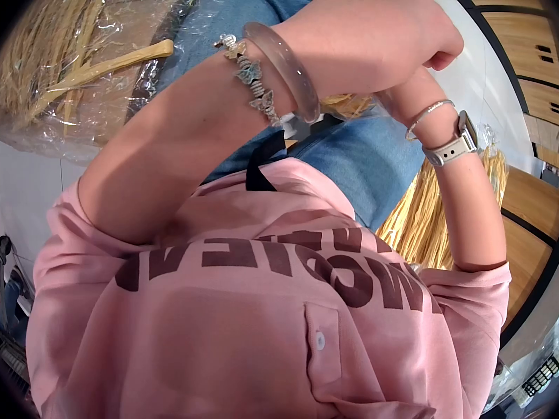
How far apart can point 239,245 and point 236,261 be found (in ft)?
0.058

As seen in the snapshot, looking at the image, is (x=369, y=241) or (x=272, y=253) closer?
(x=272, y=253)

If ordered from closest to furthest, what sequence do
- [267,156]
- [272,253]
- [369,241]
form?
[272,253], [369,241], [267,156]

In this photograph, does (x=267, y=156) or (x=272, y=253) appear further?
(x=267, y=156)

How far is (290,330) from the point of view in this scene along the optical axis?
92 millimetres

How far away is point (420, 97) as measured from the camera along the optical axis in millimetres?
125

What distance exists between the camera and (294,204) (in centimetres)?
21.9

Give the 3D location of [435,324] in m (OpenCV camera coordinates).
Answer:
(0.128, 0.097, 0.124)

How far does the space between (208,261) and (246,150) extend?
0.199 metres

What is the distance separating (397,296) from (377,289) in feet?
0.063

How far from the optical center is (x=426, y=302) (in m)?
0.136

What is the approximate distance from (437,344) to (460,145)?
16.3 centimetres

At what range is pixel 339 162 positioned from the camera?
356 mm

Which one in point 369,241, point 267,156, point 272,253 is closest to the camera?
point 272,253

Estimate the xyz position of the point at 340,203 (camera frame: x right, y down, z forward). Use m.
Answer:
(0.096, -0.009, 0.334)

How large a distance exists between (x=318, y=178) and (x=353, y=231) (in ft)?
0.466

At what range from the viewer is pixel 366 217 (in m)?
0.359

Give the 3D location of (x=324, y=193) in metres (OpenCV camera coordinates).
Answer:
(0.069, -0.025, 0.327)

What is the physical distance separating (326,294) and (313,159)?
0.288m

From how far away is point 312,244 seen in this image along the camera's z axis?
188 millimetres

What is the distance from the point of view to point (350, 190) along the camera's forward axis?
1.157ft

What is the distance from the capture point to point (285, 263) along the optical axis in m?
0.125
